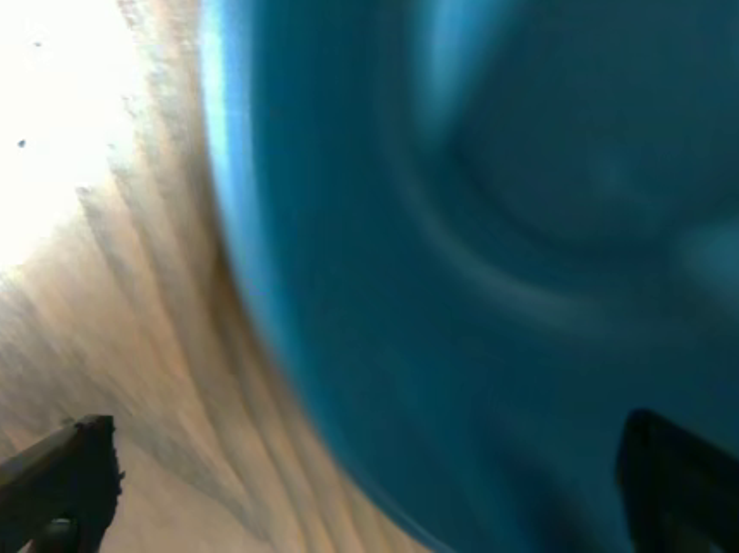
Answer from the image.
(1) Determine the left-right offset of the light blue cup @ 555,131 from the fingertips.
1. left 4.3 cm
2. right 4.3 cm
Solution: 2
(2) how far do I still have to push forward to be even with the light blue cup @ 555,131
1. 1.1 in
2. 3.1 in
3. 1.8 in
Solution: 3
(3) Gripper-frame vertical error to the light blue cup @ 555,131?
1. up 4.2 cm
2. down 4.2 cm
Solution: 1
